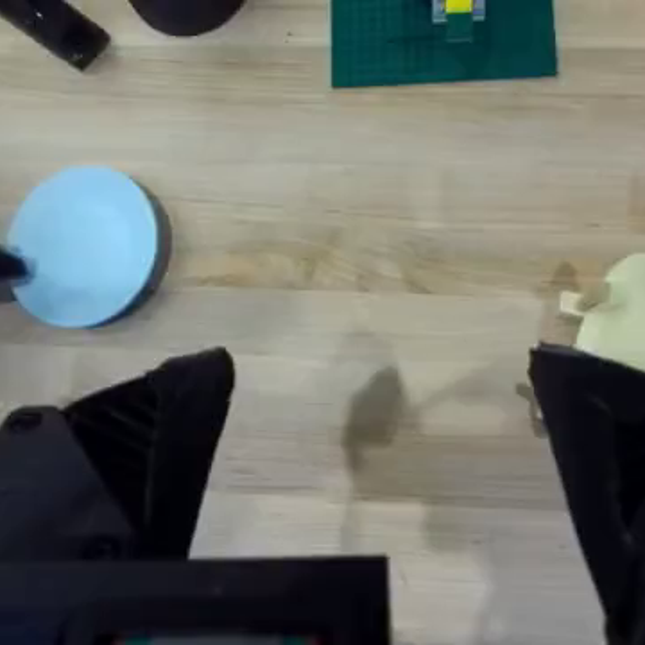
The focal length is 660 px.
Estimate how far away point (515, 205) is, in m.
0.449
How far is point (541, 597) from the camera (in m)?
0.404
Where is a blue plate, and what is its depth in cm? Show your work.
Position in the image: (85, 224)
Edge pixels: (83, 167), (83, 326)
Span in pixels = 326 - 167 = 159 px
True span ~ 11.6 cm
Distance = focal length * true span / span in pixels = 660 * 11.6 / 159 = 48.2 cm
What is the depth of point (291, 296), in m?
0.448
